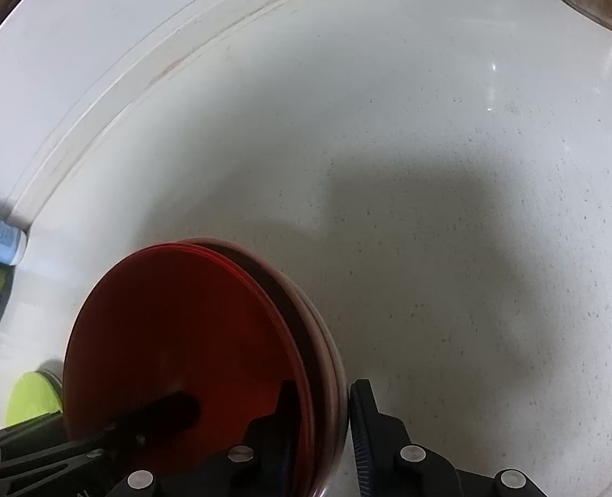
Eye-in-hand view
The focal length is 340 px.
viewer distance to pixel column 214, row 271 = 13cm.
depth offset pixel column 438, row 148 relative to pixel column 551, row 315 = 6cm.
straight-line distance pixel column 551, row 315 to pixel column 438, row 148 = 11cm.
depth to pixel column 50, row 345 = 27cm.
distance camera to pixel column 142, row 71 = 36cm.
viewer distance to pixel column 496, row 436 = 12cm.
